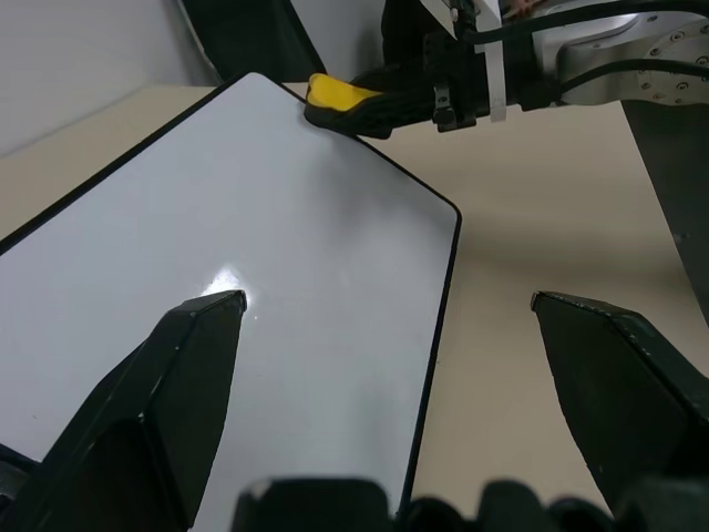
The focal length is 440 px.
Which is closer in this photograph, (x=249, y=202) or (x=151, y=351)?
(x=151, y=351)

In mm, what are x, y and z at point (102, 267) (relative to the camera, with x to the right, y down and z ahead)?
(-96, 0, 164)

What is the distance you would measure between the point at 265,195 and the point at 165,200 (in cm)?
5.4

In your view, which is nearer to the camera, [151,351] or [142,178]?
[151,351]

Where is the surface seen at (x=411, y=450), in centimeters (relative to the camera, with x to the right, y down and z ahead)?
(2.6, 8.4, 20.1)

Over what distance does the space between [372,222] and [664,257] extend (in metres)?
0.21

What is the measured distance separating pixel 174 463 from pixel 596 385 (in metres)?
0.07

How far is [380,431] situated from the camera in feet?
0.65

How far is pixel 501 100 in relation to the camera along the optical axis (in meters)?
0.26

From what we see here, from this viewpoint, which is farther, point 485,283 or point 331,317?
point 485,283

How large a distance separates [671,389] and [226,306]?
78mm

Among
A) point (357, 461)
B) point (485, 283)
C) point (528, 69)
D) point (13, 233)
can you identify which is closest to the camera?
point (13, 233)

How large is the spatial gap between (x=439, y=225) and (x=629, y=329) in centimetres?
24.6

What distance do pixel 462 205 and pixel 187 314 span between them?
33.0cm

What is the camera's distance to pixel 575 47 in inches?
9.57

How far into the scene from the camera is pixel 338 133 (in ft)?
0.98

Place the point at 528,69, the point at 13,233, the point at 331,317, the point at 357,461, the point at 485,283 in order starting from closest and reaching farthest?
1. the point at 13,233
2. the point at 357,461
3. the point at 331,317
4. the point at 528,69
5. the point at 485,283

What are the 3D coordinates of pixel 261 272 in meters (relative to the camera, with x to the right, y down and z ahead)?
(-0.044, 0.002, 0.206)

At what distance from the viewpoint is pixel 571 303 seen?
0.290 feet

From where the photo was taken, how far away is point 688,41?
0.749ft

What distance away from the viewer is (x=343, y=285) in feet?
0.76

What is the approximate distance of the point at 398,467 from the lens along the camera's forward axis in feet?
0.63

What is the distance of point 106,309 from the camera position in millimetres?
157
